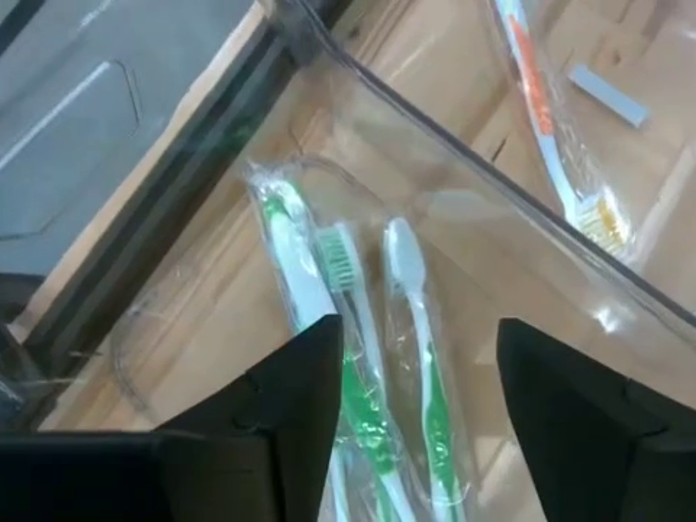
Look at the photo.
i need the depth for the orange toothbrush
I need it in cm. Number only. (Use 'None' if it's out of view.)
20.9
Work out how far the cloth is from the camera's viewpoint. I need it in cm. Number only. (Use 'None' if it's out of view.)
None
